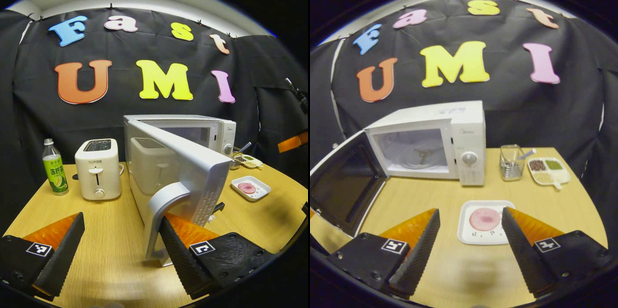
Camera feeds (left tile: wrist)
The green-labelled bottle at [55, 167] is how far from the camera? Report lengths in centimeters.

33 cm

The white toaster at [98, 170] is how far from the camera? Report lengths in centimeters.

33 cm

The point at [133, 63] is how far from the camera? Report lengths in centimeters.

64 cm

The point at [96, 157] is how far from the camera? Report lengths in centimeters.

33 cm

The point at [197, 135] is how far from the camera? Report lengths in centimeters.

55 cm

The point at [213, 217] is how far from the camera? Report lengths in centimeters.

31 cm

